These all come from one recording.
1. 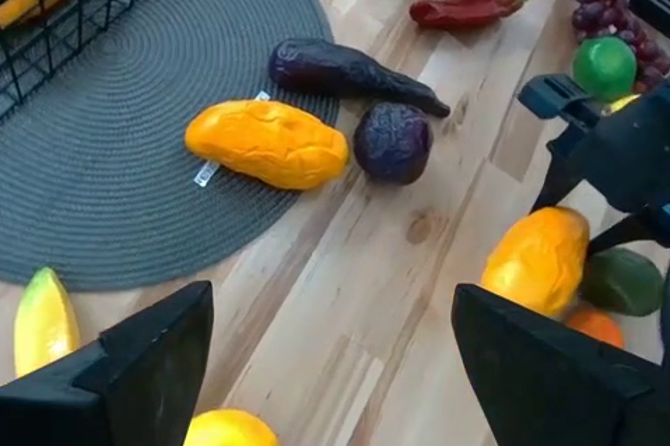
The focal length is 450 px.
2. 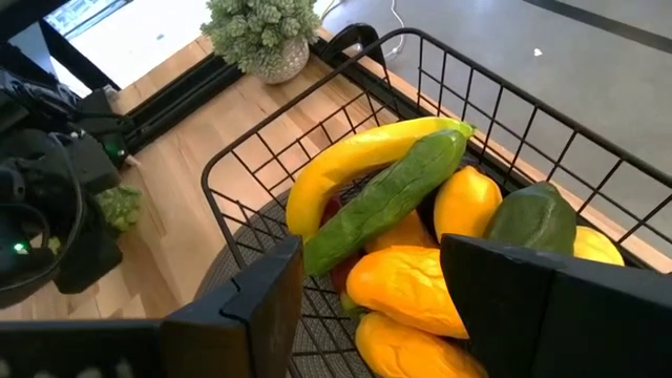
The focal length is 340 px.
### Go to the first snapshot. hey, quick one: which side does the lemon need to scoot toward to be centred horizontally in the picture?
Right

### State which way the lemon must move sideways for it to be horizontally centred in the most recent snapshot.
Left

